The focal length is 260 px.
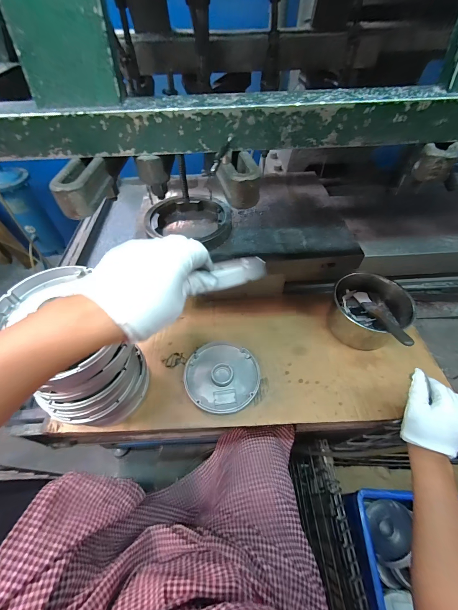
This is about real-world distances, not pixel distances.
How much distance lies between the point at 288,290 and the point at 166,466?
875mm

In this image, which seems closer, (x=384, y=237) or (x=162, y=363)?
(x=162, y=363)

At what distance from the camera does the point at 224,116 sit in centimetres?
22.1

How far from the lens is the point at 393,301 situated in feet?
1.780

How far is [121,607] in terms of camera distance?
35.4 centimetres

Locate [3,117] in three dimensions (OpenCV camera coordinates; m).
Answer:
(-0.186, -0.154, 0.214)

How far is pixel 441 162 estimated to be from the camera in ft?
0.774

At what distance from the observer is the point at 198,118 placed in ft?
0.727

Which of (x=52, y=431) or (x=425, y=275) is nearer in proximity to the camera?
(x=52, y=431)

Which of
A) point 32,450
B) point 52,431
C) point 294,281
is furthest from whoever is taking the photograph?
point 32,450

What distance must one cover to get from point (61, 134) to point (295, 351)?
0.492 m

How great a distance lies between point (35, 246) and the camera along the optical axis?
4.869 feet

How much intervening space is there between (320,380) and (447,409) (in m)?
0.190

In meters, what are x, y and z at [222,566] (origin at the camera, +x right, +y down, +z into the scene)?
(-0.010, 0.392, 0.390)

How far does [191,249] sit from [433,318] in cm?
62.0

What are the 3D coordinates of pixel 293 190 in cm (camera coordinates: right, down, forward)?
(14.9, -26.5, 60.1)

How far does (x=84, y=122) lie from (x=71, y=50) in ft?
0.151

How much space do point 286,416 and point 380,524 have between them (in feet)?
1.847

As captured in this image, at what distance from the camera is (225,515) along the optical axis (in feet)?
1.521

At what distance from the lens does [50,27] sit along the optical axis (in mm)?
192

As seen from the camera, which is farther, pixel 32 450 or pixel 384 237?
pixel 32 450

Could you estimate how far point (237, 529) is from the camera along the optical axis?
17.15 inches

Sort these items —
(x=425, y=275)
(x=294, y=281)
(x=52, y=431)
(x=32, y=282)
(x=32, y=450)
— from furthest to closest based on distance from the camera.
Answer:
1. (x=32, y=450)
2. (x=425, y=275)
3. (x=294, y=281)
4. (x=52, y=431)
5. (x=32, y=282)
